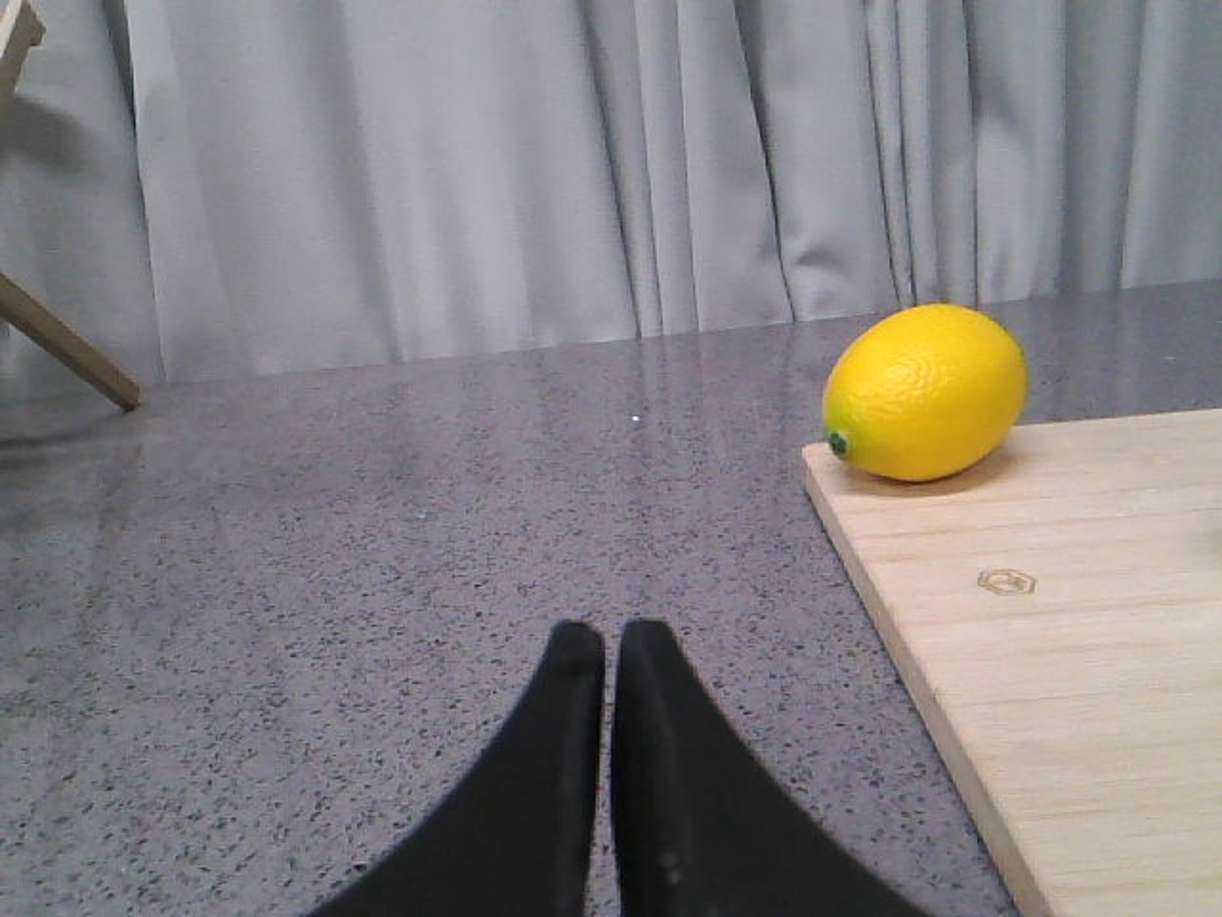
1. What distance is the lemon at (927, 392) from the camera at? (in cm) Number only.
35.0
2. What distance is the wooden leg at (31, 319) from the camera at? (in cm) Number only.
58.4
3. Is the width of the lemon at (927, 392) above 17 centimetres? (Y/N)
N.
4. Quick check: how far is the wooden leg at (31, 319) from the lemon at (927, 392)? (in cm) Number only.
53.0
